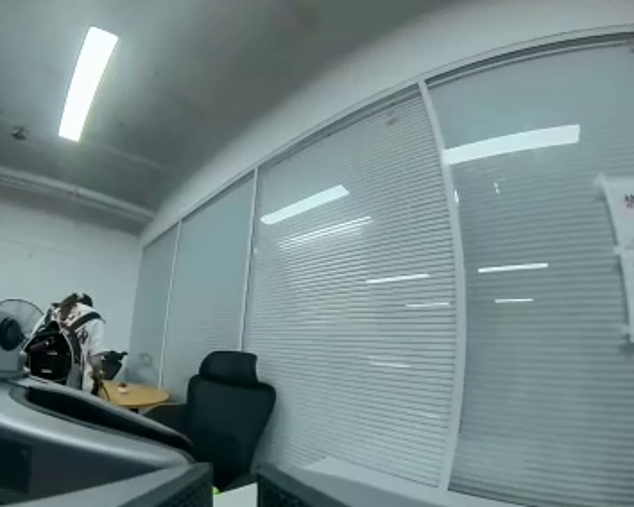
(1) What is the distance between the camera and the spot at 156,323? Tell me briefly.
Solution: That's 2.11m.
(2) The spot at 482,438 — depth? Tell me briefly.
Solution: Roughly 0.68m.
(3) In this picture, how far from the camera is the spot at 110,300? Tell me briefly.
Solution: 2.45m or so.
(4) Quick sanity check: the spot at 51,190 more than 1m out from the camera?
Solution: Yes
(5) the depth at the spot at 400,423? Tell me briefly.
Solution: It's 0.83m away.
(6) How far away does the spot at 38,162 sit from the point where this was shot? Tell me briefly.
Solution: 2.14m or so.
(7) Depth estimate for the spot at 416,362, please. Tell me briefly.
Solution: That's 0.89m.
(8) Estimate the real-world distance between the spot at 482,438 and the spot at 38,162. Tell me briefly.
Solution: 4.29m
